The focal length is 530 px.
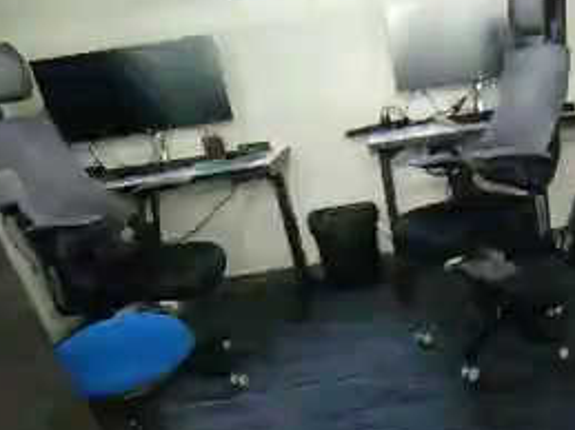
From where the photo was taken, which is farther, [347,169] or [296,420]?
[347,169]

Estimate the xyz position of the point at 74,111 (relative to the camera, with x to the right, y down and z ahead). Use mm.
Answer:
(-940, -427, 2972)

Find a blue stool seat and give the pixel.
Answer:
[125, 355]

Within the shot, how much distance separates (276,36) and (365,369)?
5.644 feet

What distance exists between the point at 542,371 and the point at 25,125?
197.1 centimetres

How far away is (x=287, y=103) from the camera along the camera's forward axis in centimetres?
300.6

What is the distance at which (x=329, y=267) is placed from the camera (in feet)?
9.63

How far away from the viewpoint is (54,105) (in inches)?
116.82

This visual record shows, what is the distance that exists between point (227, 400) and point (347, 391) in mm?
469

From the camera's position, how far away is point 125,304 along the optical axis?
197.7 cm

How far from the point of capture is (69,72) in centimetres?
289.9

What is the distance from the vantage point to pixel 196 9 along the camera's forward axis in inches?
116.97

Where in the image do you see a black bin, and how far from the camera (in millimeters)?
(349, 240), 2845 millimeters

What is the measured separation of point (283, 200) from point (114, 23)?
3.529 feet

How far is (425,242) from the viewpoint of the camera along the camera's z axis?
1743 millimetres

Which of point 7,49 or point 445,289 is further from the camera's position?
point 445,289

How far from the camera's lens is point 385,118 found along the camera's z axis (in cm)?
289.7

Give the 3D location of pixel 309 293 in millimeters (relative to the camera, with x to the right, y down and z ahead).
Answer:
(109, 421, 2943)

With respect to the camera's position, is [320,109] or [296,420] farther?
[320,109]
